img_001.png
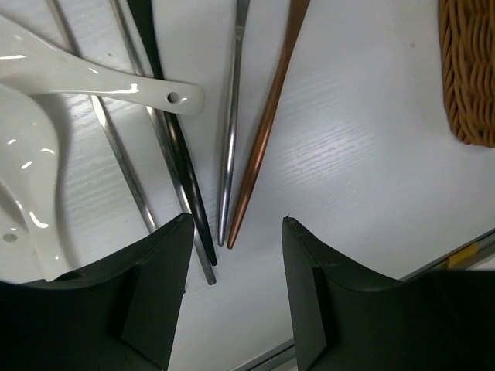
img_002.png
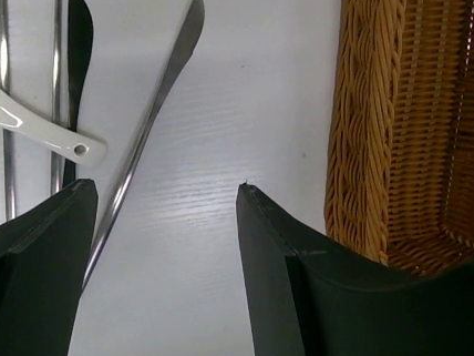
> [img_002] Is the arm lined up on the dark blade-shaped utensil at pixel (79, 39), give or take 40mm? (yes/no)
No
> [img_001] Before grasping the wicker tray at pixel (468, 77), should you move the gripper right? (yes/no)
Yes
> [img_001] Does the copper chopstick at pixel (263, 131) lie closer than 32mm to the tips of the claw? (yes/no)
No
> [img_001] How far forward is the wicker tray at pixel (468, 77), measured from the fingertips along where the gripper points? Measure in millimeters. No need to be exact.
107
